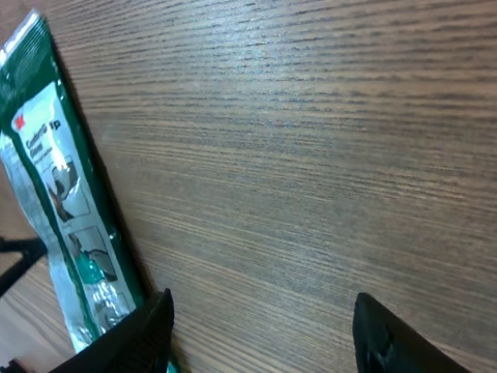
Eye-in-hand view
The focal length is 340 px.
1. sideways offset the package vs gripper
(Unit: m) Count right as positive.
-0.161
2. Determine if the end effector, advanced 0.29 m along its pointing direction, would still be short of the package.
no
